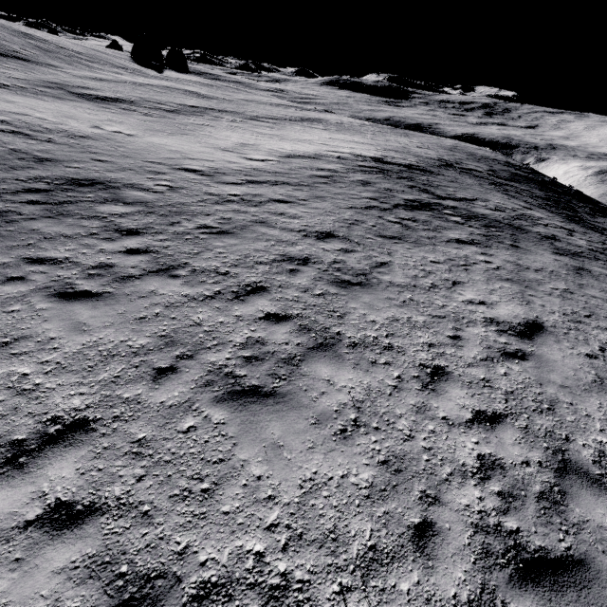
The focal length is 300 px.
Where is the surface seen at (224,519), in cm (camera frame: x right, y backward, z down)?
(-88, -337, 239)

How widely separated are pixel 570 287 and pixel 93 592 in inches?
543

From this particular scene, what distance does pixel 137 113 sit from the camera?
22.8 metres

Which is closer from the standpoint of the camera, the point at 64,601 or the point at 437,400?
the point at 64,601

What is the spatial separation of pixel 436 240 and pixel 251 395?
9.78m

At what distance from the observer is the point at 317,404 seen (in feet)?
15.5

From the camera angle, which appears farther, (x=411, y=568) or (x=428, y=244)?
(x=428, y=244)

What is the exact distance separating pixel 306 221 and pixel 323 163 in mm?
9901

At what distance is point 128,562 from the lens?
297 centimetres

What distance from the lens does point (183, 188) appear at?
11586mm

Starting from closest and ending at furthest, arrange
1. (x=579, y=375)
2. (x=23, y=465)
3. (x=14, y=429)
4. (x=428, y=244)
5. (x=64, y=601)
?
(x=64, y=601) → (x=23, y=465) → (x=14, y=429) → (x=579, y=375) → (x=428, y=244)

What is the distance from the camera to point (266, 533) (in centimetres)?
332

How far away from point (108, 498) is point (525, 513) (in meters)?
5.05

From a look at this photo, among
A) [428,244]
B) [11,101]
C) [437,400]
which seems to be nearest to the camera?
[437,400]

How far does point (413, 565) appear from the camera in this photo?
3273 mm

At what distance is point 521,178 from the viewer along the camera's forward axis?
100 ft

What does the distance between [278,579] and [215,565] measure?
64cm

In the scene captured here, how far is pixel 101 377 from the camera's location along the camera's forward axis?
4.56m

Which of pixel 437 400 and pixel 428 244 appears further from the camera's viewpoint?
pixel 428 244

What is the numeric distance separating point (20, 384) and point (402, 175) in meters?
20.8

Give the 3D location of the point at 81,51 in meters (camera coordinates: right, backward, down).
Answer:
(-35.20, -48.03, -39.85)

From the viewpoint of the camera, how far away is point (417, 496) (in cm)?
386

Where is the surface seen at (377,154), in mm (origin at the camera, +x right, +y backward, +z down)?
(5941, -24531, -12074)
